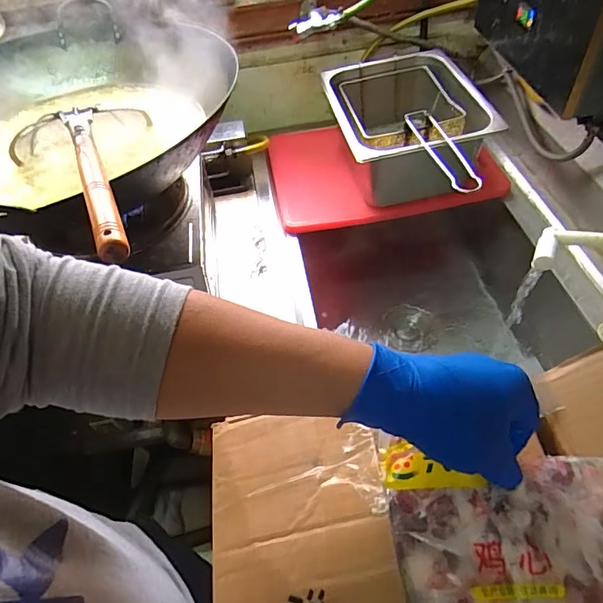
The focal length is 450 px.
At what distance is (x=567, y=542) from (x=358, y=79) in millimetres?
965

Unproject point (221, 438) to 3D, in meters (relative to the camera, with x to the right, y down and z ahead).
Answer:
(-0.068, 0.117, 0.385)

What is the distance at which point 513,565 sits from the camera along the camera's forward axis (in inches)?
11.46

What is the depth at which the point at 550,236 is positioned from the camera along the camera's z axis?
2.169 ft

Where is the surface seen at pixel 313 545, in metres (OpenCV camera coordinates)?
(0.008, 0.165, 0.304)

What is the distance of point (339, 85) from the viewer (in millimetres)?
978

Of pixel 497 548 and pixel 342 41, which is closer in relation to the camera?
pixel 497 548

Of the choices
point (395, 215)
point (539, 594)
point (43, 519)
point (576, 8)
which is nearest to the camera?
point (43, 519)

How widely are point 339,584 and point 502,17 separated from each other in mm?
893

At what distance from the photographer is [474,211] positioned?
930mm

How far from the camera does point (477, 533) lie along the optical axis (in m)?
0.297

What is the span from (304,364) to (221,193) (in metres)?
0.793

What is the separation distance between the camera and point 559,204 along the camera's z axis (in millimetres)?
908

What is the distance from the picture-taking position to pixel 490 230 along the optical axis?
0.945 metres

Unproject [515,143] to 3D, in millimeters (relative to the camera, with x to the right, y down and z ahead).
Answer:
(487, -359, 1020)

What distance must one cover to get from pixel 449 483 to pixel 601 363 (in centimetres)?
17.1

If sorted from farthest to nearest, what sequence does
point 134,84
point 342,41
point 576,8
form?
point 342,41 → point 134,84 → point 576,8

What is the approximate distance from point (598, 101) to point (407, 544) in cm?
68.2

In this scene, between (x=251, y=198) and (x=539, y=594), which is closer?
(x=539, y=594)

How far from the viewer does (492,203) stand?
0.923 meters

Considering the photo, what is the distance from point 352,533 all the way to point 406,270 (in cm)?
80.2

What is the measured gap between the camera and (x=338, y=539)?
0.300 metres

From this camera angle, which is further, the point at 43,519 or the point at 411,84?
the point at 411,84
